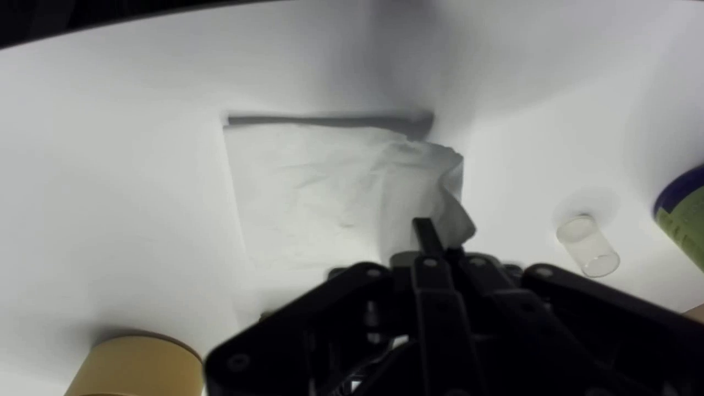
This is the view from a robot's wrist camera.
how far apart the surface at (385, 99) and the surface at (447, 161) ~1.8 inches
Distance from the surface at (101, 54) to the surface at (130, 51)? ~0.6 inches
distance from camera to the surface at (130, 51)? ~7.6 inches
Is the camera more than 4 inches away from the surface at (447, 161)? yes
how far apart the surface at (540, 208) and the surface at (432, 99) ~4.2 inches
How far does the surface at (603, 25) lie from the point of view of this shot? ~7.6 inches
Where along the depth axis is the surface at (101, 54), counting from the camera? ~7.6 inches
